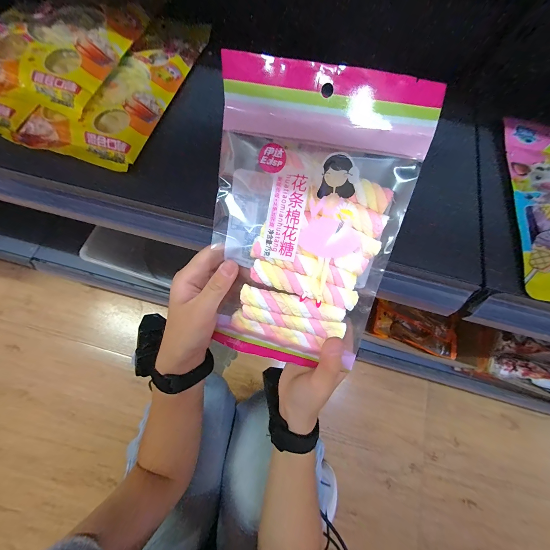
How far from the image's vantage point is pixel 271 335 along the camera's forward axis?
0.221 m

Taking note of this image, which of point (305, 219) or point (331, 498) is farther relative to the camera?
point (331, 498)

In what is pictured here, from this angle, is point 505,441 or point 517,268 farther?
point 505,441

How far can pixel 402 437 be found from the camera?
2.201 feet

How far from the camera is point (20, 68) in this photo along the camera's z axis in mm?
284

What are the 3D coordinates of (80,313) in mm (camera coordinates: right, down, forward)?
(-624, 123, 765)

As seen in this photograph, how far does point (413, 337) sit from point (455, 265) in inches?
14.37

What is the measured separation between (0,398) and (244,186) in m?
0.973

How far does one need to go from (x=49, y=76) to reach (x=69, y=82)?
0.088 ft

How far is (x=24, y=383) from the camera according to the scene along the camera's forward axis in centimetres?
68.0

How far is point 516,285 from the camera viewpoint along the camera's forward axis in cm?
26.2

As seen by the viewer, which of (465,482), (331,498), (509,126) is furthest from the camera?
(465,482)

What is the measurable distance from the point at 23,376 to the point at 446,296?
3.431 ft

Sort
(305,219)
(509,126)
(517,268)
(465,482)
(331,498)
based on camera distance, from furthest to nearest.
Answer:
(465,482), (331,498), (509,126), (517,268), (305,219)

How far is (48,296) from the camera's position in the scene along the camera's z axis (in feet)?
2.494

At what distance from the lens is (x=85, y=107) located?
0.288 m

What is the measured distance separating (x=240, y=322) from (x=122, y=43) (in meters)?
0.395

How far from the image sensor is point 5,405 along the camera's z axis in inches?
25.94

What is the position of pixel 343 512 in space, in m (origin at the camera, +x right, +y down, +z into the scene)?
(0.174, 0.605, 0.608)

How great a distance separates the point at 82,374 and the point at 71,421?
121mm

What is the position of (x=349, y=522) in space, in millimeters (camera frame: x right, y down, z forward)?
(188, 625, 601)

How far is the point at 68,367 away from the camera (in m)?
0.710

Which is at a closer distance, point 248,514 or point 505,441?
point 248,514
